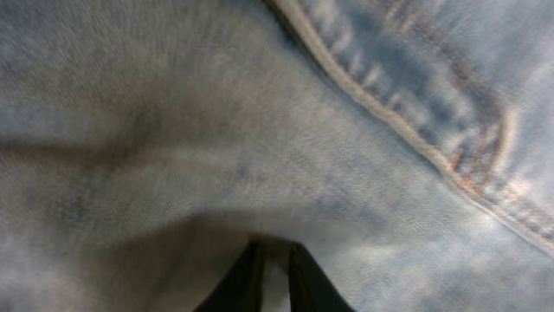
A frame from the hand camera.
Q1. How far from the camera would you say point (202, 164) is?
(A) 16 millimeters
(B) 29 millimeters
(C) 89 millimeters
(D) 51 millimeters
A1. (C) 89 millimeters

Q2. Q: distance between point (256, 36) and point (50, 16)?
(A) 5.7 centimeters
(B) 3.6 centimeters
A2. (A) 5.7 centimeters

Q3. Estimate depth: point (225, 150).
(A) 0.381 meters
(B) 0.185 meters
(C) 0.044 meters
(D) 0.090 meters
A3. (D) 0.090 meters

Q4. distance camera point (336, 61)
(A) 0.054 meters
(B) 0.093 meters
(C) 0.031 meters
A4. (B) 0.093 meters

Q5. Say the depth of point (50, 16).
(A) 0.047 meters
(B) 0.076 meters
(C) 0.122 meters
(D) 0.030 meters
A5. (B) 0.076 meters

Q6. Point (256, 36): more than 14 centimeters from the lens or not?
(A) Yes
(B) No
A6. (B) No

